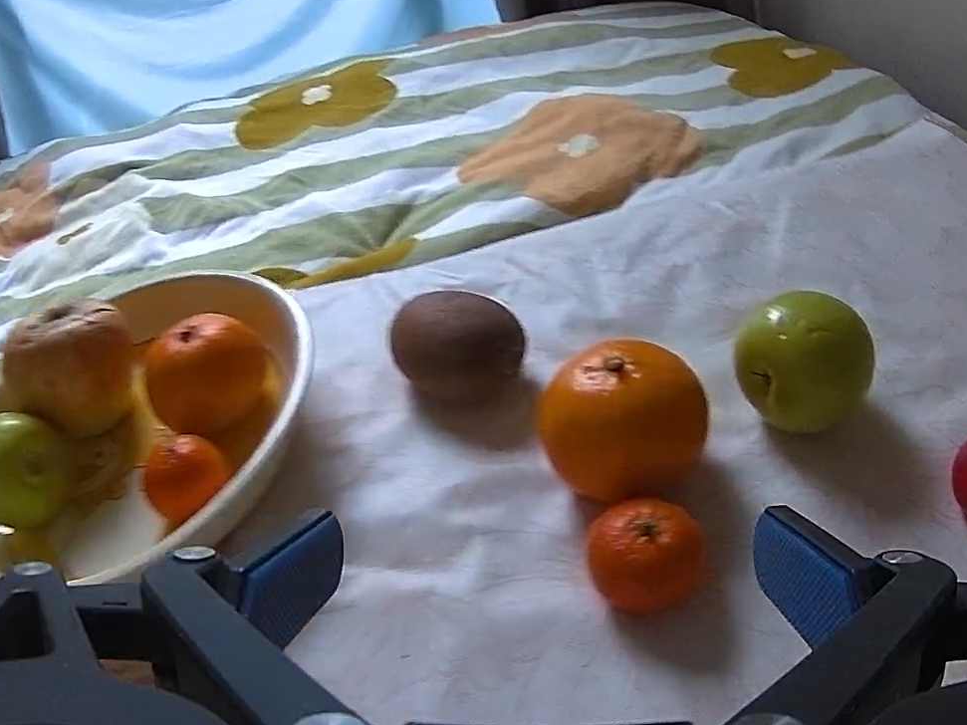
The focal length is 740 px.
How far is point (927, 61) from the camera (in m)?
0.993
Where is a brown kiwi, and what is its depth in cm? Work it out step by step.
Location: (457, 345)
Edges: (389, 350), (525, 350)
Size in the image = 525 - 389 = 136 px
Physical size ≈ 5.8 cm
Distance = focal length * physical size / size in the image = 740 * 5.8 / 136 = 31.6 cm
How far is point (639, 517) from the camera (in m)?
0.225
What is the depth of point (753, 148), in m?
0.811
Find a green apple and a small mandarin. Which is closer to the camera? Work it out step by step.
Green apple: at (806, 362), depth ≈ 25.4 cm
Small mandarin: at (646, 553), depth ≈ 21.9 cm
Depths: 21.9 < 25.4
Closer: small mandarin
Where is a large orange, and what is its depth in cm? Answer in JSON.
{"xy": [624, 416], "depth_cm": 24.3}
